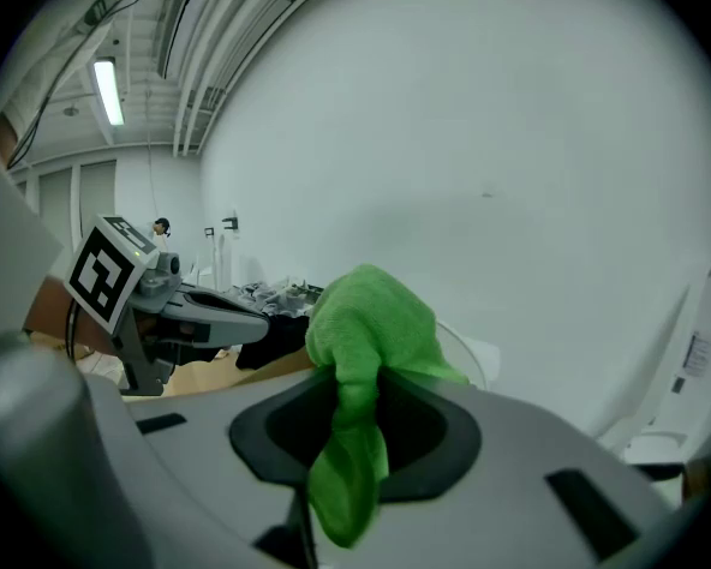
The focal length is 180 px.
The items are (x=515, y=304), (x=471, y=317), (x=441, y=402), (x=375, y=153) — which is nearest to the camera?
(x=441, y=402)

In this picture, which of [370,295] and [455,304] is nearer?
[370,295]

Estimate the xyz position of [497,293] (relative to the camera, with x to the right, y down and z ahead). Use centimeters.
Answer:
(33.7, 2.3, 36.5)

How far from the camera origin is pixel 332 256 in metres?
0.691

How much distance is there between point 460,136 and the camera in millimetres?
328

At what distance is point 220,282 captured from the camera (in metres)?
1.248

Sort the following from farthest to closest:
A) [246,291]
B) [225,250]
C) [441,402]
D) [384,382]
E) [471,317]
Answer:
1. [225,250]
2. [246,291]
3. [471,317]
4. [384,382]
5. [441,402]

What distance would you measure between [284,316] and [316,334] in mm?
463

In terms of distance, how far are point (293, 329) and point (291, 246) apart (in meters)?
0.501

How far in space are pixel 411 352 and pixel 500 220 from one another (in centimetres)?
41.1

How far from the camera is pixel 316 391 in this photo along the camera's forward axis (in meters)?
0.082

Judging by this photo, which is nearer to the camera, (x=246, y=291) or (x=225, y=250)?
(x=246, y=291)

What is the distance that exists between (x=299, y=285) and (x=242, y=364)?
0.521 meters

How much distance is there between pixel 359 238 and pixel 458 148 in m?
0.387

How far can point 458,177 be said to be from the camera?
36.3cm

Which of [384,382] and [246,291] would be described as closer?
[384,382]

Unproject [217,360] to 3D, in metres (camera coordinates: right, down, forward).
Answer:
(-0.385, 0.216, 0.418)

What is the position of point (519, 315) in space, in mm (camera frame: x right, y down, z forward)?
(385, 74, 338)

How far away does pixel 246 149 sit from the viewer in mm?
1048

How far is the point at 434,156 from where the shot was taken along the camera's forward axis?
384mm

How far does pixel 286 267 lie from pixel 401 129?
79.2 centimetres

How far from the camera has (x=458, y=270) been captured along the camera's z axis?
1.372ft

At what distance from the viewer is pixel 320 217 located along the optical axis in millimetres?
692
